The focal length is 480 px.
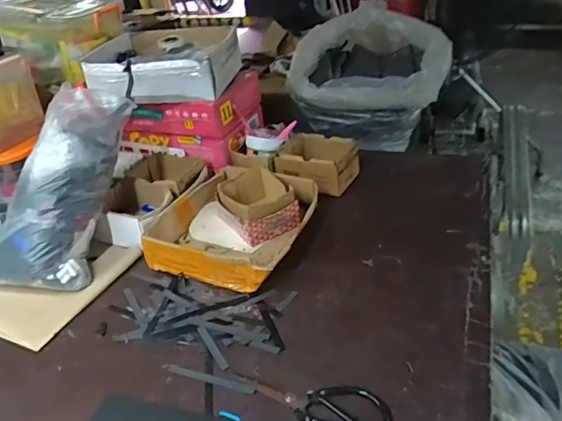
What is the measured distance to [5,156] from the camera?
1040 mm

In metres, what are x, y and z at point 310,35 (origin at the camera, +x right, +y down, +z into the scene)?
(0.092, -0.547, 1.502)

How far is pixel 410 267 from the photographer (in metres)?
0.838

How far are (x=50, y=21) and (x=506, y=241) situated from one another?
4.524ft

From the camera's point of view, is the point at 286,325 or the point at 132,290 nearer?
the point at 286,325

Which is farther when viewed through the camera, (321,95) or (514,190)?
(514,190)

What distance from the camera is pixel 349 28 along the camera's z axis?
1.531 metres

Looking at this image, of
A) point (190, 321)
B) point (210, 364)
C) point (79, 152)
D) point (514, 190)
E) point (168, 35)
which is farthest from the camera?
point (514, 190)

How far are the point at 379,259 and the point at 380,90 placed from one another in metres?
0.536

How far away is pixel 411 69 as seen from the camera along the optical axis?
1.507m

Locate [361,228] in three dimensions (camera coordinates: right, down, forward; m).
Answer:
(0.160, 0.037, 0.957)

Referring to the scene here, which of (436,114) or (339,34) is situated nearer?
(339,34)

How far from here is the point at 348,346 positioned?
71.3 cm

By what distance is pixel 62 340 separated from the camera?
78.4cm

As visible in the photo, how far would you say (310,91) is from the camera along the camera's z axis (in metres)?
1.268

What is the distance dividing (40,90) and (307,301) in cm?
92.1

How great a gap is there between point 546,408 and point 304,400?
36.07 inches

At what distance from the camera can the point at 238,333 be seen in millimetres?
762

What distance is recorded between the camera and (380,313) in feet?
2.505

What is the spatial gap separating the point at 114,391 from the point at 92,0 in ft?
3.442

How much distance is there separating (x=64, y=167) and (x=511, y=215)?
4.027 ft

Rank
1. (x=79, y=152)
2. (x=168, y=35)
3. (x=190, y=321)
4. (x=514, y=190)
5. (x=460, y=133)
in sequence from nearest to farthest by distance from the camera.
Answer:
(x=190, y=321) → (x=79, y=152) → (x=168, y=35) → (x=514, y=190) → (x=460, y=133)

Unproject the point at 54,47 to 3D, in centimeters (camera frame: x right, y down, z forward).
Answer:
(-56.0, -40.4, 118.8)
